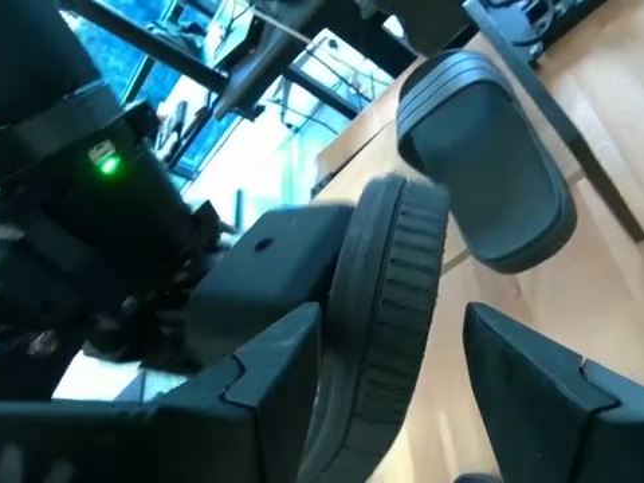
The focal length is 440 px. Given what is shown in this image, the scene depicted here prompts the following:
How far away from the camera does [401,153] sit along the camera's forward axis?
13.76 inches

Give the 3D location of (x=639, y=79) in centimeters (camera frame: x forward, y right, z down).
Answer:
(41.1, 31.9, -16.3)

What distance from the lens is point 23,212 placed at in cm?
13.3

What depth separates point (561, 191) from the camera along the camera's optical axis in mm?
256

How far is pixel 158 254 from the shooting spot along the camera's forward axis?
6.21 inches

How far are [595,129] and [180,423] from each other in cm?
51.4

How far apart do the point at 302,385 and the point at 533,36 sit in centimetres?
57.9

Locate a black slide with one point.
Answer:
[384, 322]

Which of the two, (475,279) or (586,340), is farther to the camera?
(475,279)

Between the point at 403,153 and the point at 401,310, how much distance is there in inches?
10.27

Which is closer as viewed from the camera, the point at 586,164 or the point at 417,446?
the point at 586,164

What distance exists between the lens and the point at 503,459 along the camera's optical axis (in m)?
0.081

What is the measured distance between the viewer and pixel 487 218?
29.2cm

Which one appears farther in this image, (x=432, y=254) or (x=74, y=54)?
(x=74, y=54)

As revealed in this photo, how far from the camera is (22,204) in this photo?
13.4 centimetres

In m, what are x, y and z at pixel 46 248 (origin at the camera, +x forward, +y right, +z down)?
(0.129, -0.078, 0.002)

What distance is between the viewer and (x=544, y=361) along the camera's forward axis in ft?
0.229

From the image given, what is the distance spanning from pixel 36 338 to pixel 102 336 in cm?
2.7
